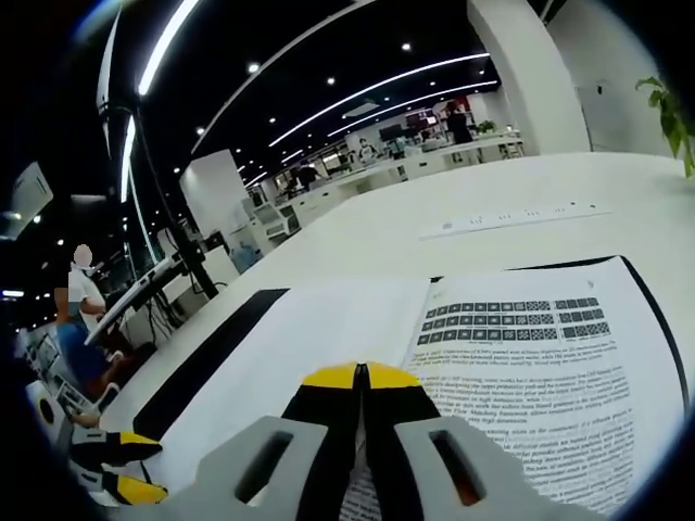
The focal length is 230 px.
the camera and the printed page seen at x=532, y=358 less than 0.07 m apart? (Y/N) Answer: N
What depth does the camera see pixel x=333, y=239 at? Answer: 0.472 m
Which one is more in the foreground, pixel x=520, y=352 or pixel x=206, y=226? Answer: pixel x=520, y=352
